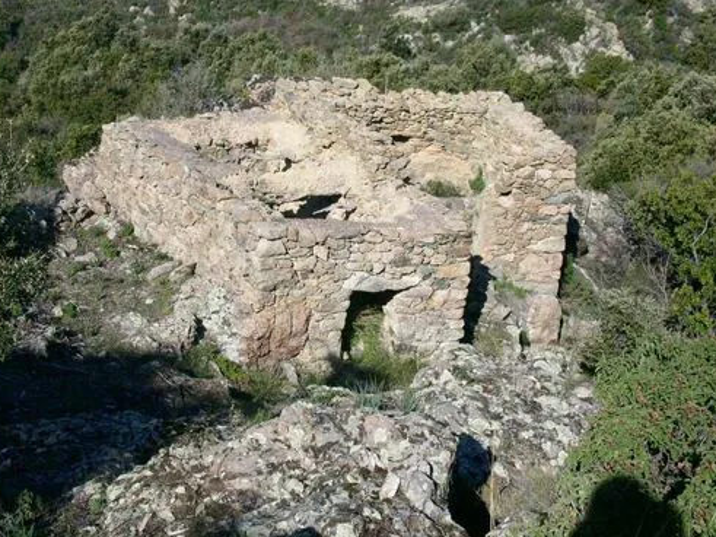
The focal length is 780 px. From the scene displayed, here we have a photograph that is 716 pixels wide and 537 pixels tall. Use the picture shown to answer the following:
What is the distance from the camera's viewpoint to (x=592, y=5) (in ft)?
90.2

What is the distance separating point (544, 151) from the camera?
10.3m

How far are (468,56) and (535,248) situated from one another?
49.4 ft

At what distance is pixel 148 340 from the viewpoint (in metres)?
9.00

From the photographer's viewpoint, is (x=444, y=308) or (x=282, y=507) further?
(x=444, y=308)

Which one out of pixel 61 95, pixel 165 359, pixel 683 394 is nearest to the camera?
pixel 683 394

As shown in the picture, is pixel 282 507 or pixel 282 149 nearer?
pixel 282 507

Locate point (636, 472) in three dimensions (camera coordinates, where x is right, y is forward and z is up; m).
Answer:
(1.53, 4.44, -1.12)

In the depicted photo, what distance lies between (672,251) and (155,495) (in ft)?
25.4

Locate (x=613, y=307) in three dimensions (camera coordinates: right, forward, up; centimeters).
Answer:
(299, 938, -45)

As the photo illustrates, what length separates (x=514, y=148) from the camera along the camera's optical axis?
35.7ft

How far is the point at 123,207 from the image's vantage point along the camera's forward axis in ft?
39.6

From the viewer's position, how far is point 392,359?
8774mm

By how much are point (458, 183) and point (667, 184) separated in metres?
3.64

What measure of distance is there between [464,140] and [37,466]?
8540 millimetres

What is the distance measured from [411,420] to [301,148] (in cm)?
779

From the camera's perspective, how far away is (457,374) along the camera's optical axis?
7.60 m

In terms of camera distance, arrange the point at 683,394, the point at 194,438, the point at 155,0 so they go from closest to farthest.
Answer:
1. the point at 683,394
2. the point at 194,438
3. the point at 155,0

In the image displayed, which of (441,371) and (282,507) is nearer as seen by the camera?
(282,507)

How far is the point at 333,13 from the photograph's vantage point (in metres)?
31.5

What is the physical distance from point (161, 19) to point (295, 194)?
2242cm

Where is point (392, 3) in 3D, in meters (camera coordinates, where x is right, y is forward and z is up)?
(1.39, 31.14, 10.63)

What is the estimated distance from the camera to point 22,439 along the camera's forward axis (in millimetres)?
6824
